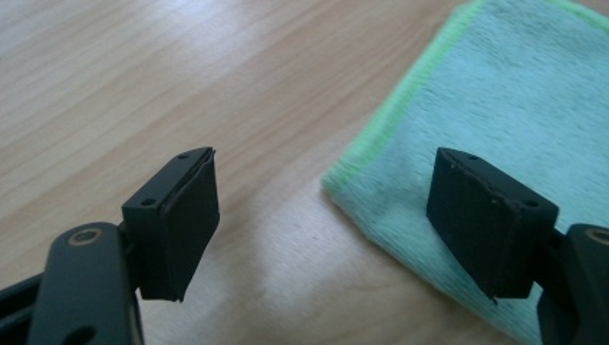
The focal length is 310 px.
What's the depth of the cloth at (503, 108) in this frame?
Its depth is about 12.4 centimeters.
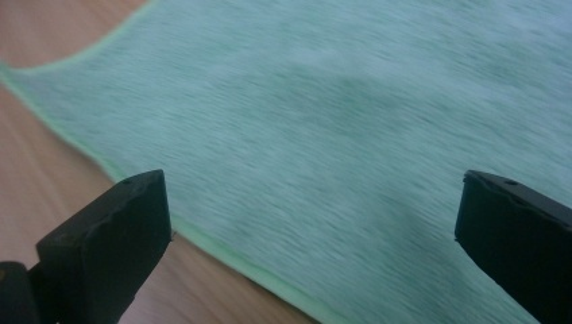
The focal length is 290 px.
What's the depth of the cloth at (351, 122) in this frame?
Its depth is about 13.8 centimeters.
